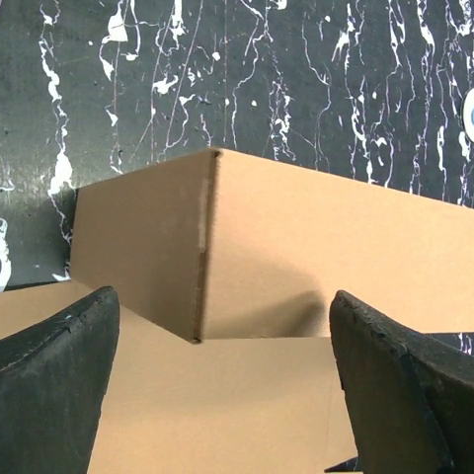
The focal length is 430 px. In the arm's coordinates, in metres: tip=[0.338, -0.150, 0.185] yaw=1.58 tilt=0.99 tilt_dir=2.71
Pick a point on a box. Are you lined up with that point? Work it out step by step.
Box: at (226, 236)
Spot straight below the gripper: (222, 291)
Gap right in the picture ≈ -0.006 m
Gap up in the picture ≈ 0.020 m
Picture right, in the arm's axes = (cos(yaw), sin(yaw)) = (cos(1.58), sin(1.58)) = (-0.009, 1.000)
Picture up, in the arm's axes = (-sin(yaw), cos(yaw)) = (-1.000, -0.009)
Move = gap right × picture right + gap up × picture up = -0.006 × (-0.009, 1.000) + 0.020 × (-1.000, -0.009) = (-0.020, -0.006) m
Target = tip + move = (0.338, -0.150) + (-0.020, -0.006) = (0.318, -0.156) m
Distance to move = √((-0.020)² + (-0.006)²) = 0.021 m
Lined up (within 0.02 m)? 0.021 ≥ 0.02, so no
